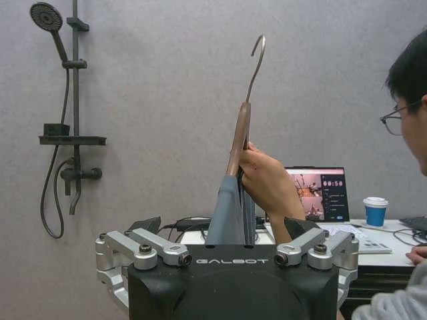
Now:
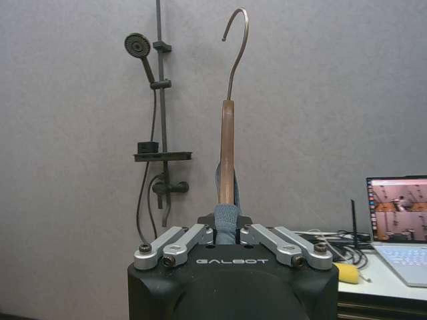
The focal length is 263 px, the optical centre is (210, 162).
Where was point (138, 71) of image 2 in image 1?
[48, 46]
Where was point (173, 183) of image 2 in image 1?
[84, 168]
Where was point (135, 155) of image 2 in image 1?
[40, 137]
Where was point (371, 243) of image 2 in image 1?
[264, 224]
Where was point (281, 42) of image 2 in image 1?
[200, 38]
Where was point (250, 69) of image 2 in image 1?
[169, 60]
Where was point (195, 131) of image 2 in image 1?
[111, 116]
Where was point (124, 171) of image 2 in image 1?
[28, 154]
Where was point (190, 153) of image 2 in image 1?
[104, 139]
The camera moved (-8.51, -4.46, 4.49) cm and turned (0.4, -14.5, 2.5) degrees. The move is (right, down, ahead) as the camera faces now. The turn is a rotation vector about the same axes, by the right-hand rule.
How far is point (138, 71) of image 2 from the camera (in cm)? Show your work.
In image 1: (48, 46)
Lens distortion: small
Without the rotation = (48, 46) rotated by (-0.4, 14.5, -2.5) degrees = (125, 66)
Shift in x = 125 - 138 = -13 px
Pixels from centre = 125 - 210 = -85 px
Depth = (focal length × move right - pixels from centre × move ahead) / shift = (263 × (-8.51) - (-85) × 4.49) / (-13) = (-2238.13 - (-381.65)) / (-13) = -1856.48 / (-13) = 142.8 cm
